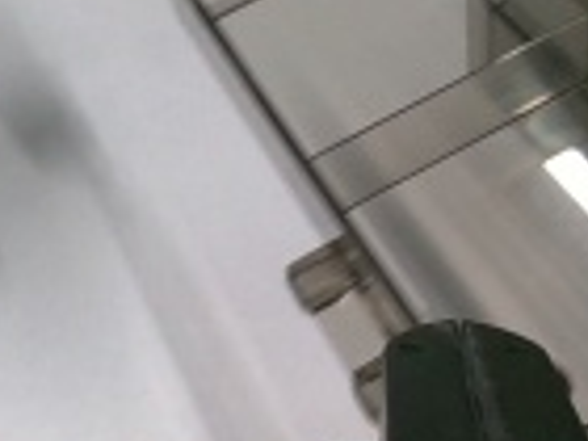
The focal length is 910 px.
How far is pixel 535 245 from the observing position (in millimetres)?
250

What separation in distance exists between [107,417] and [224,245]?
0.061m

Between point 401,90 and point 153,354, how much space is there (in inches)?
4.62

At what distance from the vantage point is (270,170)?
0.945 ft

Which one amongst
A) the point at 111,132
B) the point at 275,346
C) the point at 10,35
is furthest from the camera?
the point at 10,35

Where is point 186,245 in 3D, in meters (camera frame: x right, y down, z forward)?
(-0.031, 0.008, 0.274)

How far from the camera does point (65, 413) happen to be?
24.4 cm

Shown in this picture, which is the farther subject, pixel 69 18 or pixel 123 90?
pixel 69 18

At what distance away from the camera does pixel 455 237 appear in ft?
0.844

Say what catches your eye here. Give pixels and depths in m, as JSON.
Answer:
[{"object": "small clasp", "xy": [325, 270], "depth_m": 0.155}]

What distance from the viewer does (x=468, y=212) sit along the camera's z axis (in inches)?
10.30

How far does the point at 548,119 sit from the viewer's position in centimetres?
27.7

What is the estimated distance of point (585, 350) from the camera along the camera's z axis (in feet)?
0.741

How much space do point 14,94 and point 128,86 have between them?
0.041 meters

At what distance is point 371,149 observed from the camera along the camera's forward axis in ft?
0.582

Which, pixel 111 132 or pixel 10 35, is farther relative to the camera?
pixel 10 35

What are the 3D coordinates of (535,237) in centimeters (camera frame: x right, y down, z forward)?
(6.8, 0.5, 25.2)

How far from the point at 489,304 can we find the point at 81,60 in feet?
0.585
